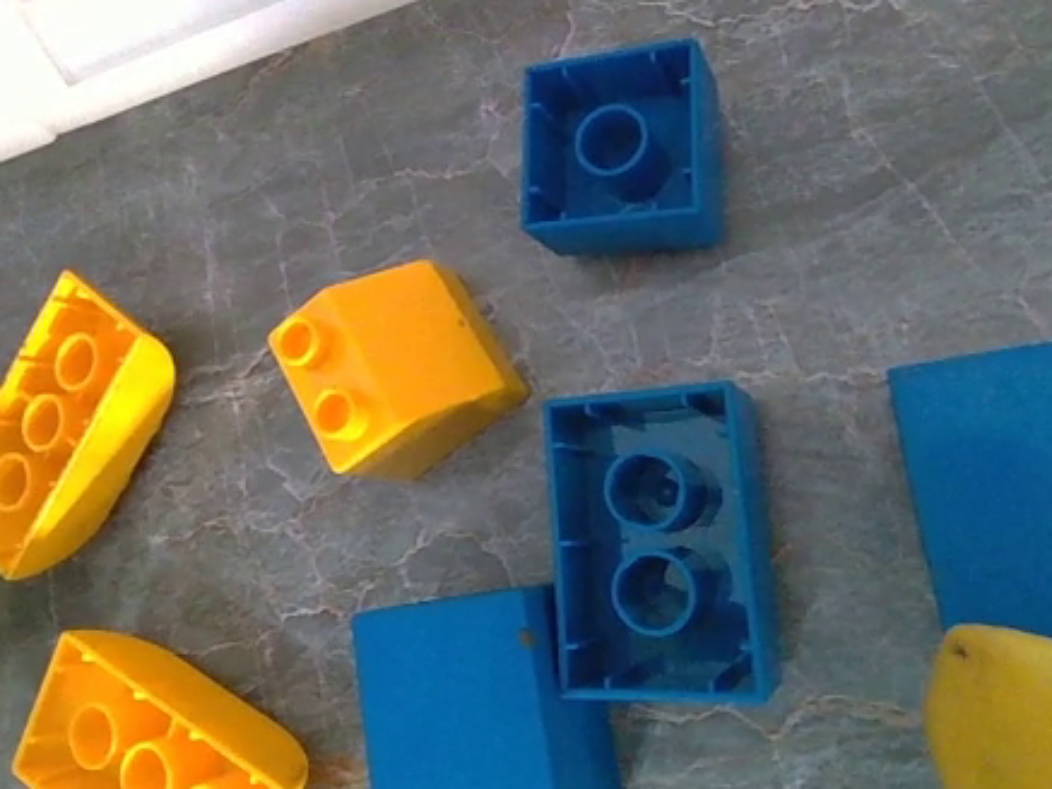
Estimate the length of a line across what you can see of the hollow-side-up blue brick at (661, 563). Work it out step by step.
Actual size ≈ 4.7 cm
Edges: (652, 391), (669, 701)
Size in pixels = sqrt((669 - 652)^2 + (701 - 391)^2) = 310 px
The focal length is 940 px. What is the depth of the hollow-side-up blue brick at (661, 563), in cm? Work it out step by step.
Depth = focal length * actual size / size in pixels = 940 * 4.7 / 310 = 14.3 cm
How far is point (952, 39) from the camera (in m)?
0.163
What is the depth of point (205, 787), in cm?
17.7
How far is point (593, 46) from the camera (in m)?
0.194
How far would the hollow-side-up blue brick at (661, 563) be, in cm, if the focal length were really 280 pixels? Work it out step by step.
Depth = focal length * actual size / size in pixels = 280 * 4.7 / 310 = 4.2 cm
